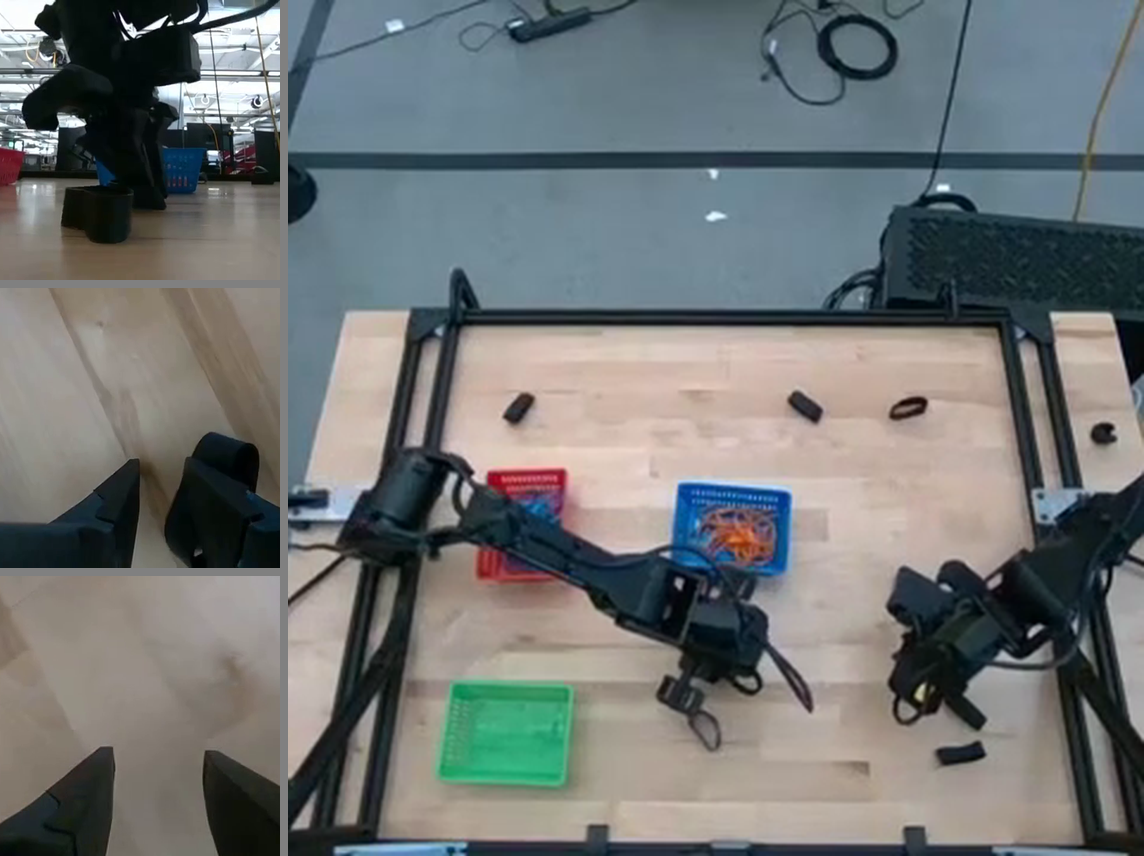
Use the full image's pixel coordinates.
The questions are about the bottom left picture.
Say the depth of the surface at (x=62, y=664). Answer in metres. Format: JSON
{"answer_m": 0.162}
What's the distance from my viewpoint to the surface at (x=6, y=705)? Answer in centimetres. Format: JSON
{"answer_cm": 16.9}
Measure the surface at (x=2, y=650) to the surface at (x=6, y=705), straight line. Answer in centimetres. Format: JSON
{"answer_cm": 2.6}
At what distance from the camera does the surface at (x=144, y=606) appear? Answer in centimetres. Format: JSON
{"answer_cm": 15.2}
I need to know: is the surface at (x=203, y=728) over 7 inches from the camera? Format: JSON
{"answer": false}
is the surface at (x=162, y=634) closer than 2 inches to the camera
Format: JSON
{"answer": false}
